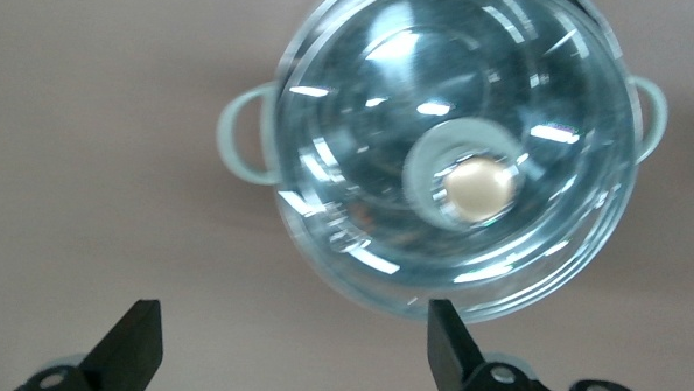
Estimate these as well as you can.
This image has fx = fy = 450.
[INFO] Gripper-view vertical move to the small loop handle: up
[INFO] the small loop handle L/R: left
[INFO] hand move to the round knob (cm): 9.4 right, 2.9 up and 8.1 forward
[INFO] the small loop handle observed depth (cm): 44.2
